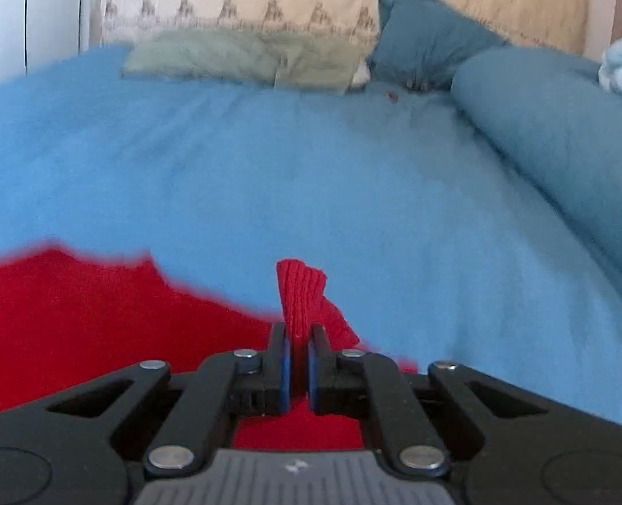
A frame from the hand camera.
How far apart are pixel (239, 90) and pixel (228, 9) in real space, point to point? No need to be exact. -> 61 centimeters
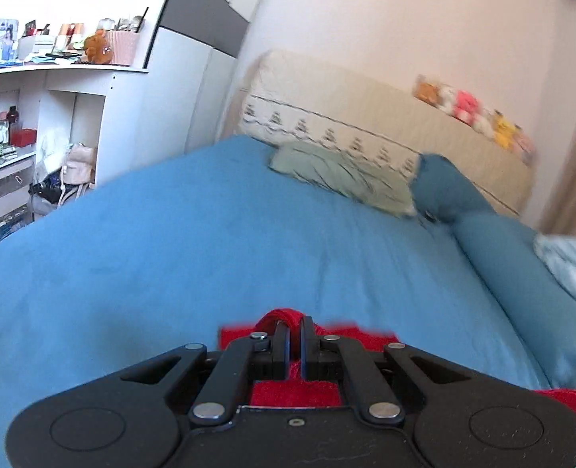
How far apart are pixel (113, 348) and pixel (252, 204) in real space, point to point? No need to be exact. -> 59 centimeters
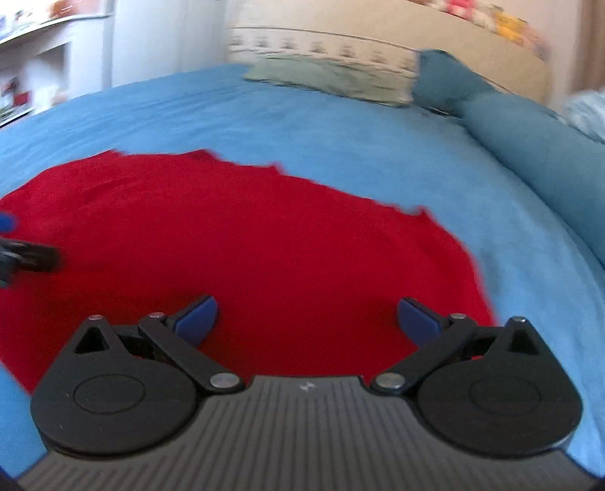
How far apart are pixel (426, 38) and pixel (116, 262) in real space, point to point? No need to be exact. -> 159 centimeters
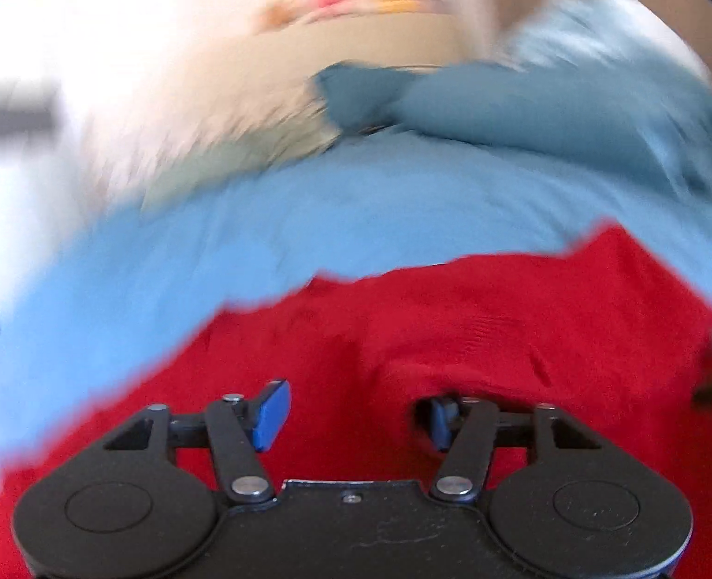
How far apart are pixel (184, 313) and pixel (345, 46) in real space, point to point? No need to be exact. -> 147 centimeters
